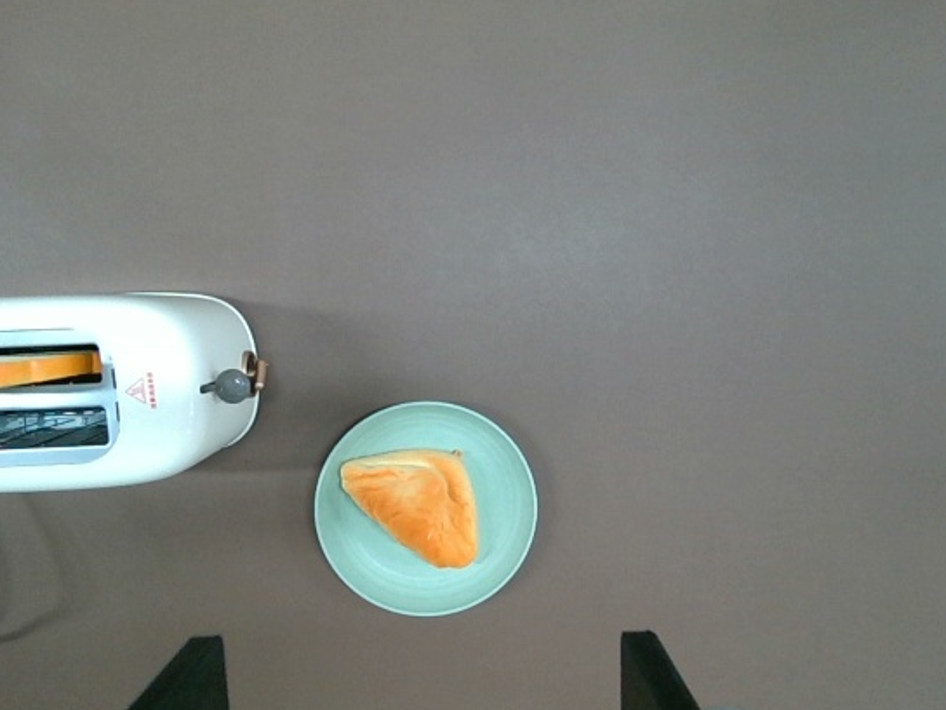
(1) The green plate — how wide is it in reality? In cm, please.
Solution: roughly 20cm
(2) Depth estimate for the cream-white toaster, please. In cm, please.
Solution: roughly 44cm
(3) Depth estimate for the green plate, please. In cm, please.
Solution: roughly 62cm
